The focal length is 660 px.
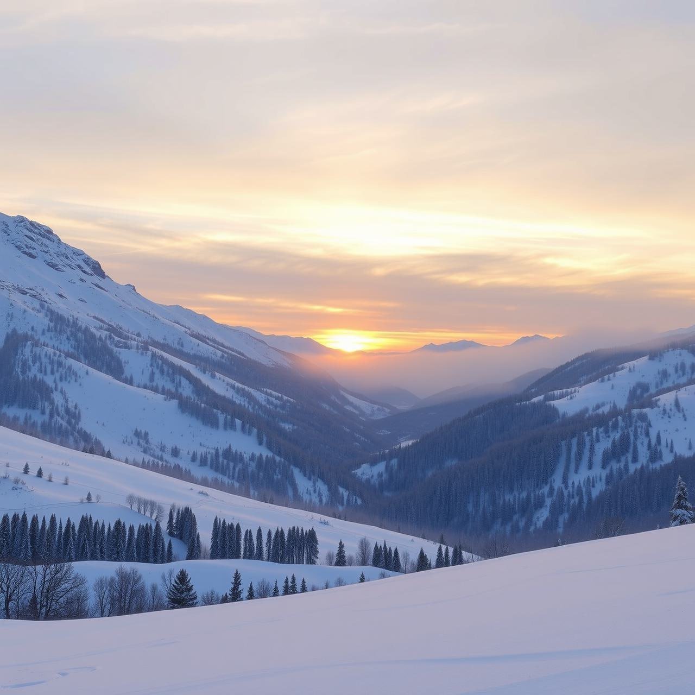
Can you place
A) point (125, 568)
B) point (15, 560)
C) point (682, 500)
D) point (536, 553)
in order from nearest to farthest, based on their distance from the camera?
point (536, 553), point (682, 500), point (15, 560), point (125, 568)

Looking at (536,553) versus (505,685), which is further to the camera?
(536,553)

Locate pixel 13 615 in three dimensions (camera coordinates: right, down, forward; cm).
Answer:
(-2673, 2143, 5259)

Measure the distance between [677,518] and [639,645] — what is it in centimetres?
4188

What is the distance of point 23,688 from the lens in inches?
487

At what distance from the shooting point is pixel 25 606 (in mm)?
54656

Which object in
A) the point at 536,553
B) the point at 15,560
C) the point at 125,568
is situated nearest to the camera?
the point at 536,553

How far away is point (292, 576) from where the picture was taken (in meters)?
75.9

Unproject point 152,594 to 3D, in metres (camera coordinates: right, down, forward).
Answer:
(-20.17, 25.55, 67.94)

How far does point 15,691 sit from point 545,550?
1809 centimetres

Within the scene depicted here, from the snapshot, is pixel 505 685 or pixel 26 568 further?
pixel 26 568

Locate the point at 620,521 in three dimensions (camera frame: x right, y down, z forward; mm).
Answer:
(31352, 19996, 75562)

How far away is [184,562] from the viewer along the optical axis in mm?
77000

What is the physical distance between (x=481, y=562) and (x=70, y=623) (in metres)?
14.4

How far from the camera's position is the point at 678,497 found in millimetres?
47094

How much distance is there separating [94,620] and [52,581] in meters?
36.1

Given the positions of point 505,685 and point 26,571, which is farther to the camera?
point 26,571

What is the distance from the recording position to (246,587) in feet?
246

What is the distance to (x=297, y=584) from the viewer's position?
78.7 m

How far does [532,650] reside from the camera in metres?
10.4

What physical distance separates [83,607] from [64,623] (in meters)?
43.0

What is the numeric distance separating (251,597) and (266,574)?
442 inches

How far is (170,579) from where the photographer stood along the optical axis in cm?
7012
